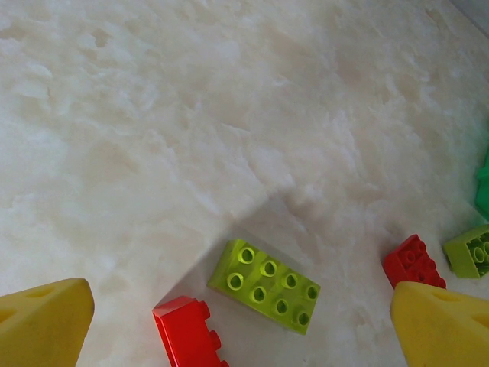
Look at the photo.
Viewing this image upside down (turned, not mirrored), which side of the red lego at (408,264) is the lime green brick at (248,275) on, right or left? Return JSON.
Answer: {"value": "right"}
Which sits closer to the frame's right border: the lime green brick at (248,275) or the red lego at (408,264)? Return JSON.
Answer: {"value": "the red lego"}
